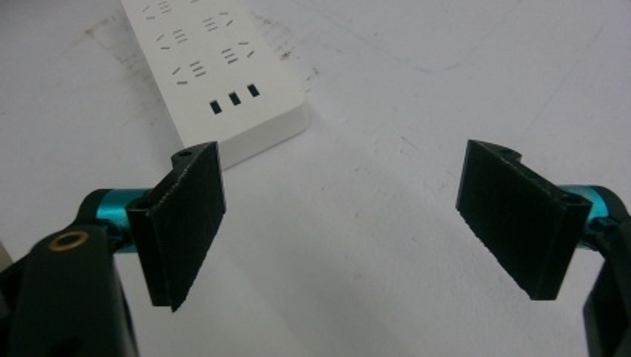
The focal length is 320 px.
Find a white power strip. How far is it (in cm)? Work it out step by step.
Position in the image: (232, 95)
Edge pixels: (161, 89), (266, 44)
Size in the image = sqrt((266 - 161)**2 + (89 - 44)**2) = 114 px
True size ~ 8.3 cm
Depth = focal length * true size / size in the image = 320 * 8.3 / 114 = 23.3 cm
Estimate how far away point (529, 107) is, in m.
0.243
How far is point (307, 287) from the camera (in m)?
0.188
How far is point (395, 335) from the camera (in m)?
0.175
